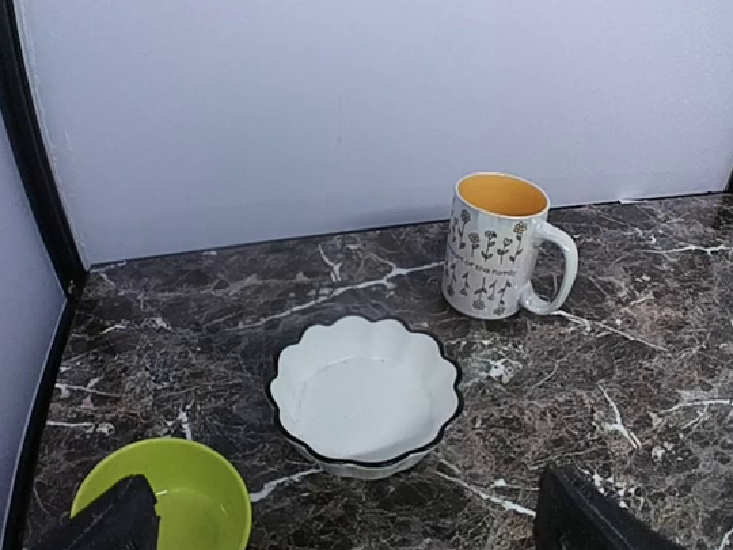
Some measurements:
Horizontally in the image, the green bowl at column 204, row 501 is, relative to the small white dish at column 364, row 393, to the left.
The small white dish at column 364, row 393, when compared with the flowered mug in the photo, sits on the left.
Vertical direction of the green bowl at column 204, row 501 from the small white dish at column 364, row 393 in the frame: down
For the flowered mug versus the small white dish at column 364, row 393 in the camera frame, the vertical direction is up.
